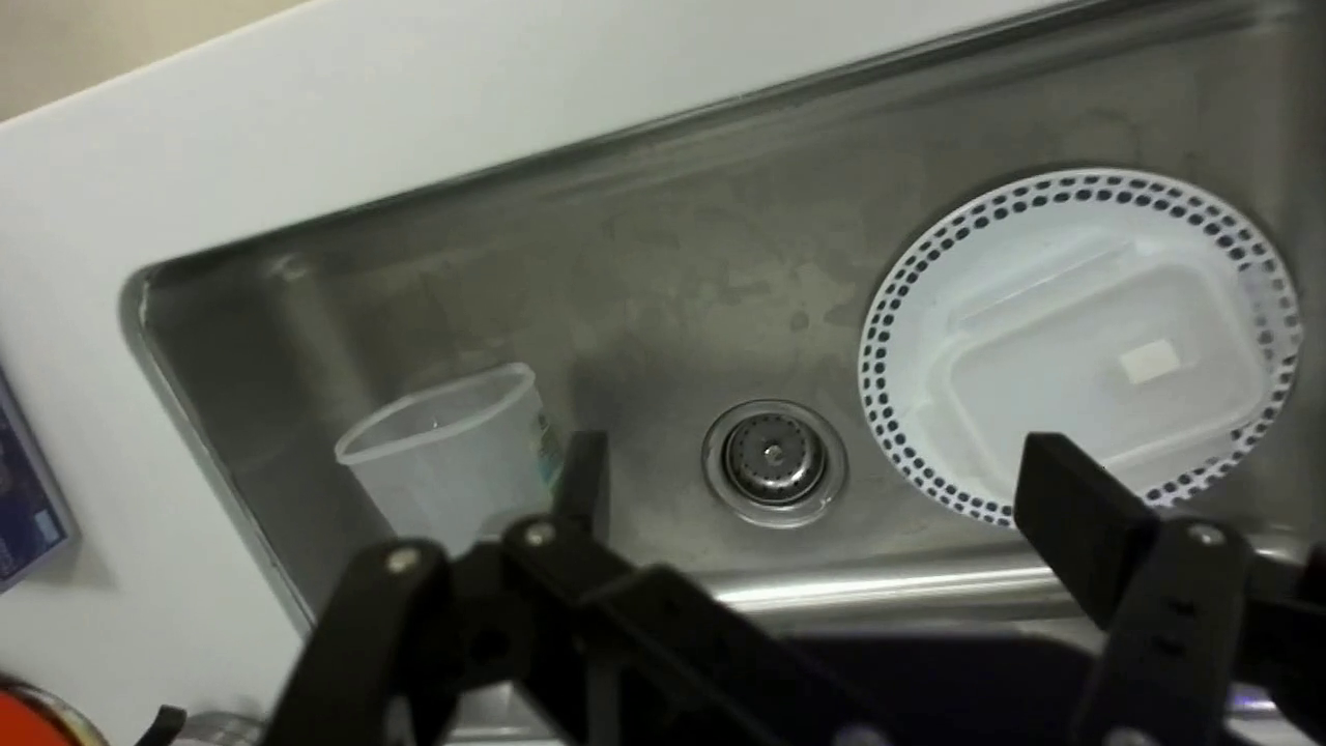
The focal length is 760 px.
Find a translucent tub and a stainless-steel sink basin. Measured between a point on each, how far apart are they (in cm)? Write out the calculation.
Translucent tub: at (456, 466), depth ≈ 52.6 cm
Stainless-steel sink basin: at (684, 269), depth ≈ 54.3 cm
Gap in the image plane ≈ 21.0 cm
Depth gap = 54.3 - 52.6 = 1.7 cm
Total distance = sqrt(gap in the image plane^2 + depth gap^2) = sqrt(21.0^2 + 1.7^2) = 21.1 cm
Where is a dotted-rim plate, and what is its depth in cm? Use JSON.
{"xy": [881, 383], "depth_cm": 54.5}
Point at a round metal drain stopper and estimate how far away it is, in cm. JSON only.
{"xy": [776, 456], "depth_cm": 59.6}
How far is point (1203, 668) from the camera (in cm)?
8.1
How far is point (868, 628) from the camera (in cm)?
59.5
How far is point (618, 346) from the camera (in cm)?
57.8
